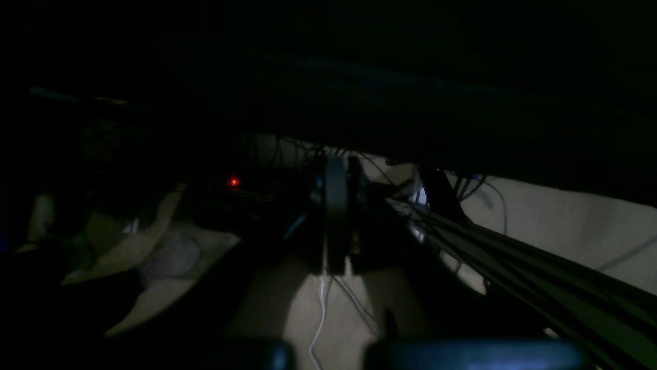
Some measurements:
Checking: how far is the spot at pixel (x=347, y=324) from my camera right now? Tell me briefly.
Seen from the camera, the spot at pixel (x=347, y=324) lies at a depth of 0.917 m.
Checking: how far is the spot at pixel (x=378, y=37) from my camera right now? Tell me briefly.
Seen from the camera, the spot at pixel (x=378, y=37) lies at a depth of 0.107 m.
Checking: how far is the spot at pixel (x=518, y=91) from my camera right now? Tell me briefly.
Seen from the camera, the spot at pixel (x=518, y=91) lies at a depth of 0.105 m.
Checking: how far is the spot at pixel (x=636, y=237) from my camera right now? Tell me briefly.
Seen from the camera, the spot at pixel (x=636, y=237) lies at a depth of 0.811 m.
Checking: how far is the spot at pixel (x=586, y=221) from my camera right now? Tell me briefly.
Seen from the camera, the spot at pixel (x=586, y=221) lies at a depth of 0.817 m.
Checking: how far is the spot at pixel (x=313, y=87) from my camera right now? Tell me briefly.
Seen from the camera, the spot at pixel (x=313, y=87) lies at a depth of 0.111 m.
